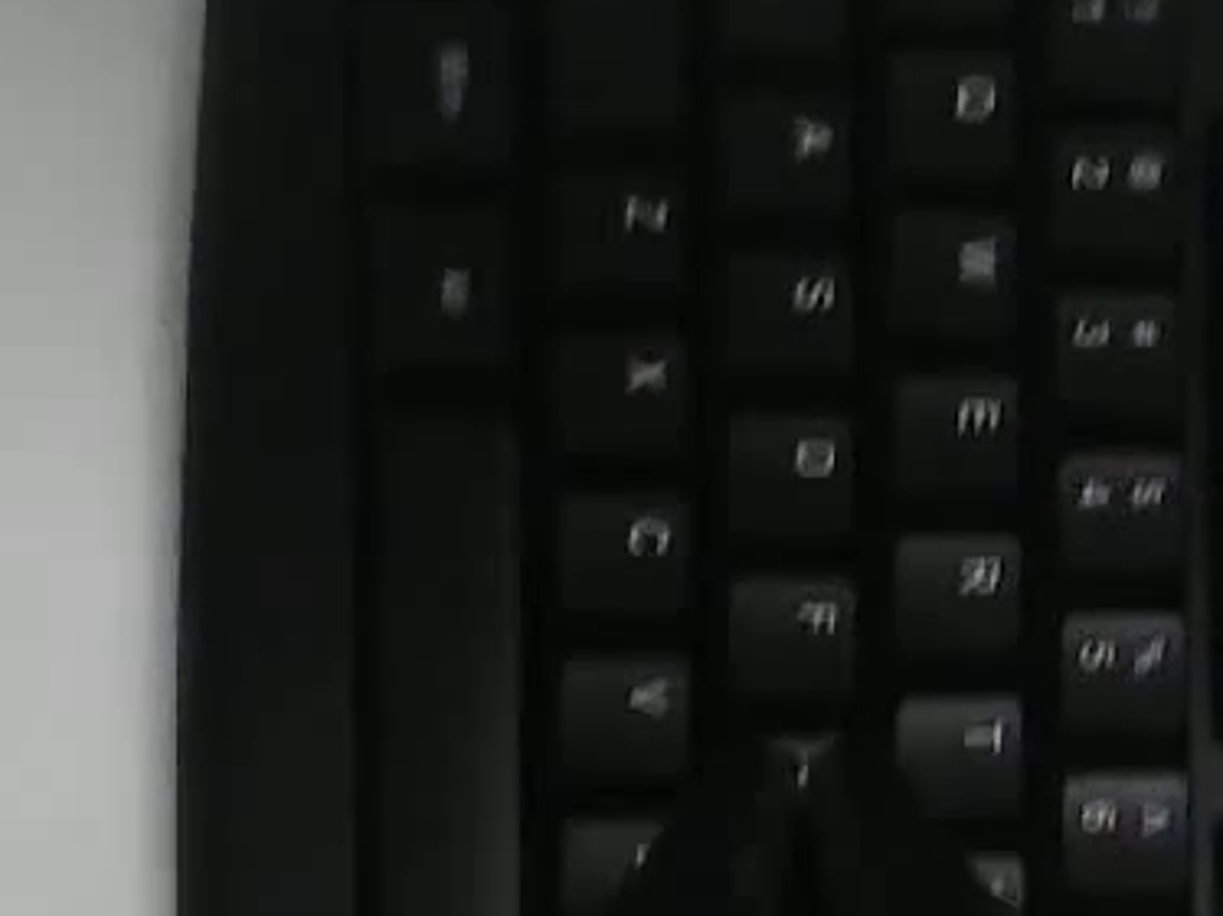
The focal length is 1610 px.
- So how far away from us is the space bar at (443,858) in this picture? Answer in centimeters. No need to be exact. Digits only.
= 18
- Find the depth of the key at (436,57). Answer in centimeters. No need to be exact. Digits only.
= 18
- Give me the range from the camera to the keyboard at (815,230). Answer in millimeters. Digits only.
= 184
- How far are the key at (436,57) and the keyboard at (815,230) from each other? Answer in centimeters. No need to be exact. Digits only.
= 5
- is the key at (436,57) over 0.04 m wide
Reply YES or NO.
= NO
